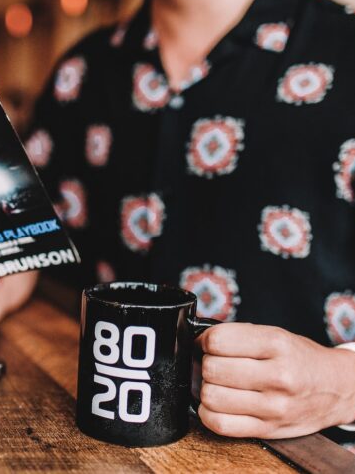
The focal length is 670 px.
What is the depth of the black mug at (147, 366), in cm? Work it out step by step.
Opposite edges: (144, 283), (144, 447)
Real span ≈ 13.5 cm
Span in the image = 447 − 283 = 164 px
Distance from the camera = focal length × real span / span in the image = 670 × 13.5 / 164 = 55.2 cm
